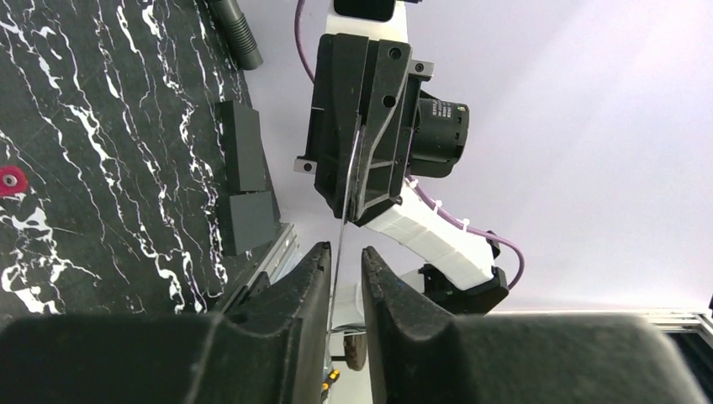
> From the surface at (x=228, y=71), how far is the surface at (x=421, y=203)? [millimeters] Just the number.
469
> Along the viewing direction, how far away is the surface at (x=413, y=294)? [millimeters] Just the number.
92
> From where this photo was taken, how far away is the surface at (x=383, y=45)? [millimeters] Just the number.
227
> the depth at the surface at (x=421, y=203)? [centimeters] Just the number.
41.1
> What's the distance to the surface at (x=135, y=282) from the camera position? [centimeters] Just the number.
42.7
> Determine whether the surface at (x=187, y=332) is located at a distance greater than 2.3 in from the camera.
No
